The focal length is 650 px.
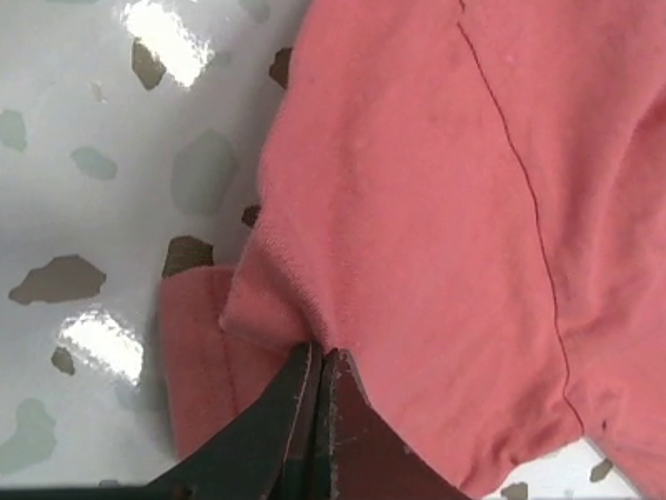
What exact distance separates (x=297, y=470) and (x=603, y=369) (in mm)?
235

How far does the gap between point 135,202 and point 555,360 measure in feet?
0.587

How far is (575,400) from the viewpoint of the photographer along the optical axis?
0.897ft

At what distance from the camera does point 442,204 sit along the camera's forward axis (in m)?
0.217

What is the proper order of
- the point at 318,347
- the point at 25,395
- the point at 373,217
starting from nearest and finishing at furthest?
the point at 318,347
the point at 25,395
the point at 373,217

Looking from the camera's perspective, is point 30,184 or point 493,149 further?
point 493,149

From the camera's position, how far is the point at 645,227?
0.846 ft

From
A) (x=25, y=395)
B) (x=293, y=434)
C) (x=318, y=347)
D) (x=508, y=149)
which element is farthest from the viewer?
(x=508, y=149)

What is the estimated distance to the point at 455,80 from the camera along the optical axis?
0.208 m

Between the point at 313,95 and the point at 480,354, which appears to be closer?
the point at 313,95

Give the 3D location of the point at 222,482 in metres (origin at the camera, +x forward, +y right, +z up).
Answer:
(0.075, -0.013, -0.027)

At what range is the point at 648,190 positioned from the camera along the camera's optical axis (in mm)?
255

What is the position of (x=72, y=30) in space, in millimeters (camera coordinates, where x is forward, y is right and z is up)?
(154, -61, 51)

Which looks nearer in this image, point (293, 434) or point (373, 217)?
point (293, 434)

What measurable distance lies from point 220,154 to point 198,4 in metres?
0.039

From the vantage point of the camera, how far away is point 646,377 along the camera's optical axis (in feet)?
0.970

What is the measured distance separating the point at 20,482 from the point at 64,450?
0.044 feet

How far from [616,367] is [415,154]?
0.151 meters

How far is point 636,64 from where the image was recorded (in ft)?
0.768

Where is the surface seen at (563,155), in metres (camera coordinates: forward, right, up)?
(0.236, 0.085, 0.035)

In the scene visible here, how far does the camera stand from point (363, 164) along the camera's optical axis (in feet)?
0.645

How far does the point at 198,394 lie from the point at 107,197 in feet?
0.189

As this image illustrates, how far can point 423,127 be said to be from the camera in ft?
0.676
